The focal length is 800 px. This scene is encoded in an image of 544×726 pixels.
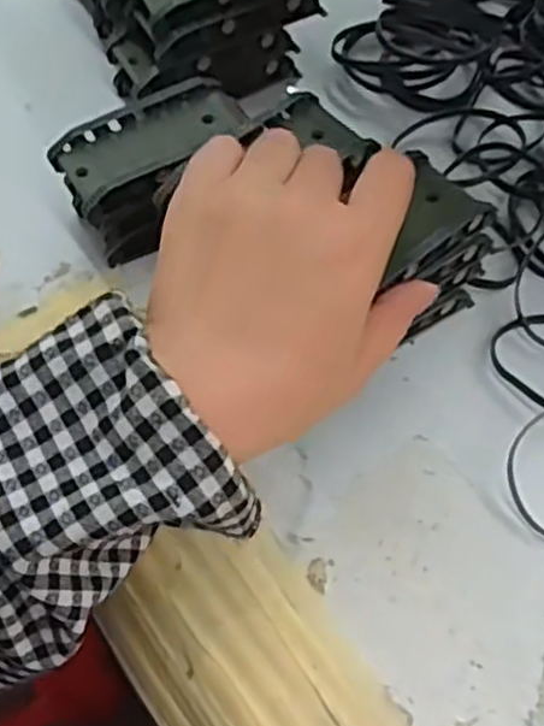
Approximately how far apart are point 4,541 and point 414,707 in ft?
0.57

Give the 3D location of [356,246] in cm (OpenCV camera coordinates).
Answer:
(2.6, -3.6, 27.4)

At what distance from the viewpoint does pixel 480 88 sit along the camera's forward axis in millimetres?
496

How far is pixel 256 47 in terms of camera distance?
0.46 meters

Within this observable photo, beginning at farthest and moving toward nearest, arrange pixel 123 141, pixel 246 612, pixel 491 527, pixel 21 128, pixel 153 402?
pixel 21 128 > pixel 123 141 > pixel 491 527 > pixel 246 612 > pixel 153 402

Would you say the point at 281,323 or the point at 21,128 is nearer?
the point at 281,323

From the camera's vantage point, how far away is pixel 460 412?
0.37m

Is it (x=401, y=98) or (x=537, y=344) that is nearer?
(x=537, y=344)

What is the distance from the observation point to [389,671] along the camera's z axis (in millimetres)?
306

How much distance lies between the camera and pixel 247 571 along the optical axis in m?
0.32

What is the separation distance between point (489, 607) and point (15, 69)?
388 millimetres

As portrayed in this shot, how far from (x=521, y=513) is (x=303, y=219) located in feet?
0.54

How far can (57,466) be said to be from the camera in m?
0.23

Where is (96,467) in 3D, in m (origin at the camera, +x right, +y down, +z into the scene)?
(-0.052, 0.031, 0.233)

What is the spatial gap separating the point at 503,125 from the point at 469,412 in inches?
7.06

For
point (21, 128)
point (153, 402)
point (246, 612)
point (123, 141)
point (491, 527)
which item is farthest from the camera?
point (21, 128)

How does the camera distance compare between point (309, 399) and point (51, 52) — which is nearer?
point (309, 399)

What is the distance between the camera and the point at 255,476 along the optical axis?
34.5 cm

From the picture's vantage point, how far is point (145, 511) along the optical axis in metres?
0.22

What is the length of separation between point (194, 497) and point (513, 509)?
0.17 meters

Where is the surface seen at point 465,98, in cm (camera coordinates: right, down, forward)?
(10.4, -14.3, 49.3)

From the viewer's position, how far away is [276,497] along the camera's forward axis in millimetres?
342

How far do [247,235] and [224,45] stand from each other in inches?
8.39
